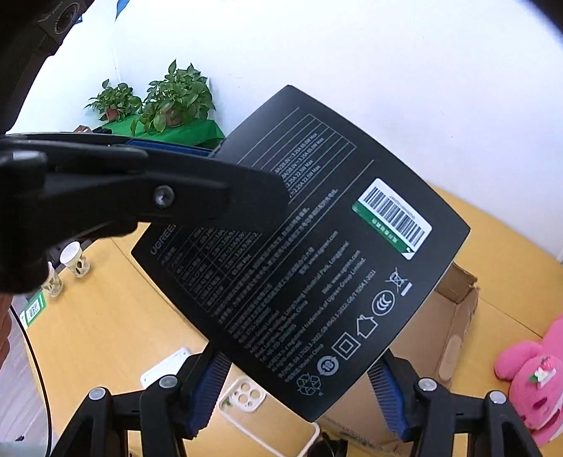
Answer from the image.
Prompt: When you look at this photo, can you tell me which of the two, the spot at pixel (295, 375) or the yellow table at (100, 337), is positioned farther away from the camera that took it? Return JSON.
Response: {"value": "yellow table at (100, 337)"}

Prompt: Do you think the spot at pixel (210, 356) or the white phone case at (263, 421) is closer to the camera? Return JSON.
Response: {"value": "spot at pixel (210, 356)"}

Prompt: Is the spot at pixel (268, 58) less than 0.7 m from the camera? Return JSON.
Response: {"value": false}

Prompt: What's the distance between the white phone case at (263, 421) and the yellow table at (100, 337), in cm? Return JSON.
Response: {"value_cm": 37.5}

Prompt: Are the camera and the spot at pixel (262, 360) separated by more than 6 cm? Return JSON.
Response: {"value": true}

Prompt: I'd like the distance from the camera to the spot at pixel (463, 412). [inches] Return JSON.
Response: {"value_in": 2.0}

